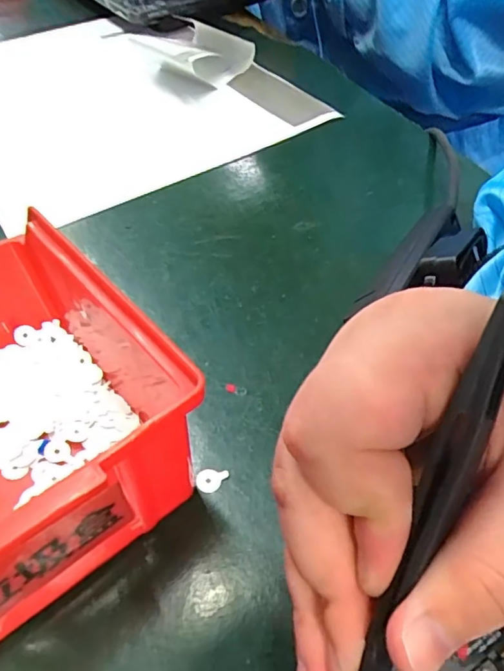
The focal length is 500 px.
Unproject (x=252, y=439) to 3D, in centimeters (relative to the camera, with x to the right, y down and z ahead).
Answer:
(0.0, 4.1, 19.9)

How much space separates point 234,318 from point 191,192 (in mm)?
108

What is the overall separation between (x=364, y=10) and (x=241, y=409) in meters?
0.426

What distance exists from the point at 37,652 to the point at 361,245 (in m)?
0.228

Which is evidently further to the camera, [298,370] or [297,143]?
[297,143]

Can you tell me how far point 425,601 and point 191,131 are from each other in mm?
389

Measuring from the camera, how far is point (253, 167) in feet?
1.052

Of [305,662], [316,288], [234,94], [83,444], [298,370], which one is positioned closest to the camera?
[305,662]

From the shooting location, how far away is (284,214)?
0.294 metres

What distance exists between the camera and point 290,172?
32.1 cm

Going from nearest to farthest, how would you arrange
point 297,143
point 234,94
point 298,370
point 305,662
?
point 305,662 < point 298,370 < point 297,143 < point 234,94

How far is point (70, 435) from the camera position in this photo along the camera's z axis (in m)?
0.192

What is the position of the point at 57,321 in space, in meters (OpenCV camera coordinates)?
(-0.087, -0.006, 0.225)

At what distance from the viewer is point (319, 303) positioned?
245 mm

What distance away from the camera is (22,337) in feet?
0.718

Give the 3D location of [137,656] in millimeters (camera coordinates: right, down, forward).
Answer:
(-35, 97, 152)

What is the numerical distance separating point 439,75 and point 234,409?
1.307ft

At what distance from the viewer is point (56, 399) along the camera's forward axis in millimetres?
201

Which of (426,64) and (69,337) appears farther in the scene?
(426,64)

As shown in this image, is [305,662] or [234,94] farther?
[234,94]

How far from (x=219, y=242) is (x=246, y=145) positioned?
0.178 metres

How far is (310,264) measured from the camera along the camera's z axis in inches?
10.46

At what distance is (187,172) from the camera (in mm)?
456
